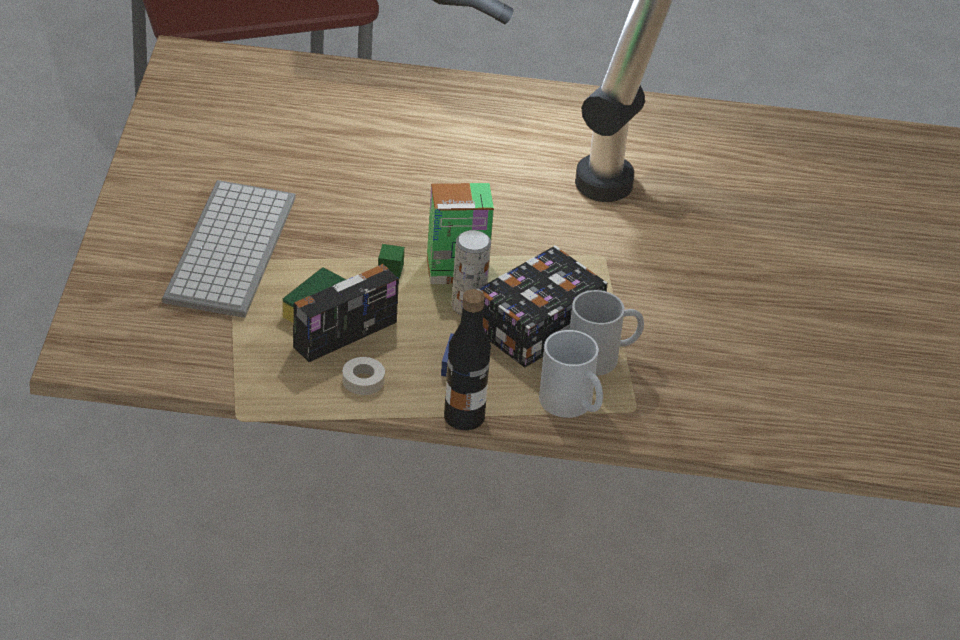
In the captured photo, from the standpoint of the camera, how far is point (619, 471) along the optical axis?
4.52m

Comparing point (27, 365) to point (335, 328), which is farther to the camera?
point (27, 365)

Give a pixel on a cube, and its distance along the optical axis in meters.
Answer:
(392, 258), 3.811 meters

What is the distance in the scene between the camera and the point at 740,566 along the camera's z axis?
435.7 centimetres

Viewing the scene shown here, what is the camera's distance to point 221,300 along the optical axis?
3.74 metres

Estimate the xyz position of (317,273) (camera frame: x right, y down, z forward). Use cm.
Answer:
(-24.8, -7.1, 377.0)

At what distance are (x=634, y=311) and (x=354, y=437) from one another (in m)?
1.01

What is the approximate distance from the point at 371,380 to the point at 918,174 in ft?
3.51

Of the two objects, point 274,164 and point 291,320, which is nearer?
point 291,320

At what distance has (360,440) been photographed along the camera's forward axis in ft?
14.89

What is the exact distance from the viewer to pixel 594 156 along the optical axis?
156.80 inches

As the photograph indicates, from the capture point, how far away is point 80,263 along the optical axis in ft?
12.51

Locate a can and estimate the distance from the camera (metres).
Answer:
(470, 265), 3.700 metres

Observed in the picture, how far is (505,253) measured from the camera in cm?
389.5

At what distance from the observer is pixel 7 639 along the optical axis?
4128mm

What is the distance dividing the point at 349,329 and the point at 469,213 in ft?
0.84

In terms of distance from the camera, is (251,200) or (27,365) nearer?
(251,200)

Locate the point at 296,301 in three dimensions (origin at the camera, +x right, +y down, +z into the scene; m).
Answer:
(-0.276, -0.028, 3.718)

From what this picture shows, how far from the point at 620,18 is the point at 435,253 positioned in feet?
6.47
